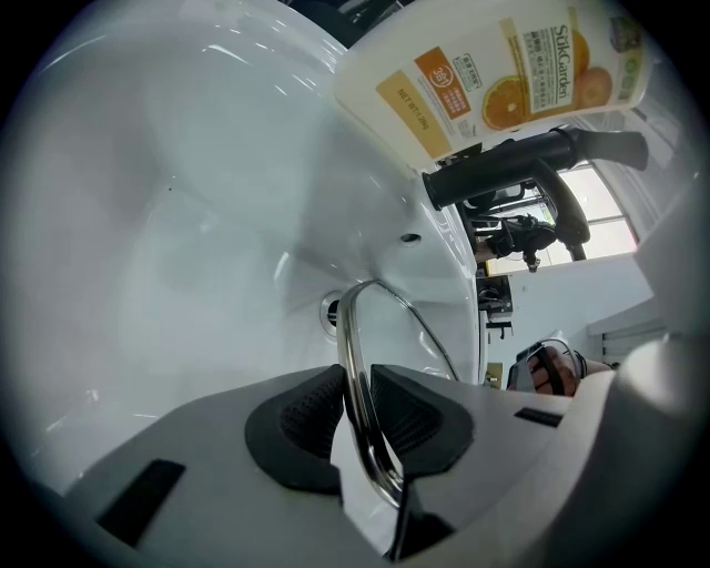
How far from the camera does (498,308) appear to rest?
2.064 m

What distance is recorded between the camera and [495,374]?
2.225 metres

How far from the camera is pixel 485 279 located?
7.879 ft

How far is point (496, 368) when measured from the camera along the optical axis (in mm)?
2254

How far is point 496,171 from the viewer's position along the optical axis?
0.359ft
